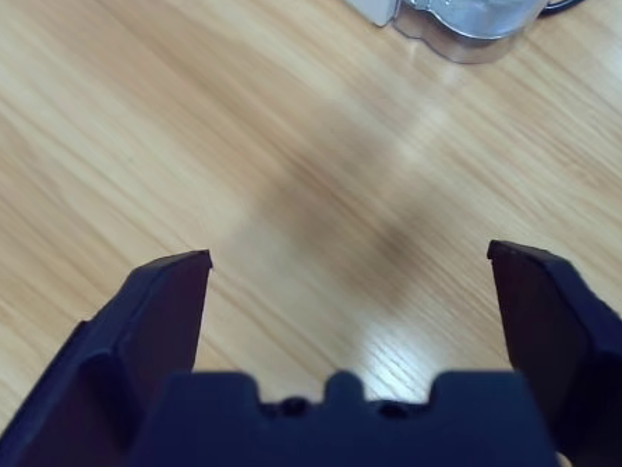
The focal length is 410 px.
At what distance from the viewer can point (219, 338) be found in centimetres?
23.6

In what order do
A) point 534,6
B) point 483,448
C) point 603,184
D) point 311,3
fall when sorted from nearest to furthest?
point 483,448 < point 534,6 < point 603,184 < point 311,3

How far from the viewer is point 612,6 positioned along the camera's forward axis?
250 mm

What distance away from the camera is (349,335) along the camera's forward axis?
23.1 centimetres

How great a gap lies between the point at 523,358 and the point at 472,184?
16.2cm

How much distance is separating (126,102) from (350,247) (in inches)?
6.24

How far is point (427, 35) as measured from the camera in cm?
24.6

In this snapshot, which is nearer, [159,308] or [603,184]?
[159,308]

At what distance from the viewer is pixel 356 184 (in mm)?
244

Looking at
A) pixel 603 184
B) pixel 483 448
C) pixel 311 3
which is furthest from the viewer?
pixel 311 3

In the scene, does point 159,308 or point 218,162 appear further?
point 218,162

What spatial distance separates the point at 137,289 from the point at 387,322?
166 mm

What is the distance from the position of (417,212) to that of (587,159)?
0.105 metres

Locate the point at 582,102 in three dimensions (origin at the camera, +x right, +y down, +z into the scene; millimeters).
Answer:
(160, -78, 242)

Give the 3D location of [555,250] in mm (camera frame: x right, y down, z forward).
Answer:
(141, 9, 230)

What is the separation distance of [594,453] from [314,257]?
0.588ft

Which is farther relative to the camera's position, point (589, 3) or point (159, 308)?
point (589, 3)

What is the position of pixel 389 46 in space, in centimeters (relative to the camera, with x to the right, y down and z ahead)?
(4.7, -11.1, 25.6)

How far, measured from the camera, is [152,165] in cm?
25.5

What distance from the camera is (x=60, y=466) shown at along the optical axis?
2.46 inches

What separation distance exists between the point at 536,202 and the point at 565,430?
0.612 feet

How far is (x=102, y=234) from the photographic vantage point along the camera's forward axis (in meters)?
0.251

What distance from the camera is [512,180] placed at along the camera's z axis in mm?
238
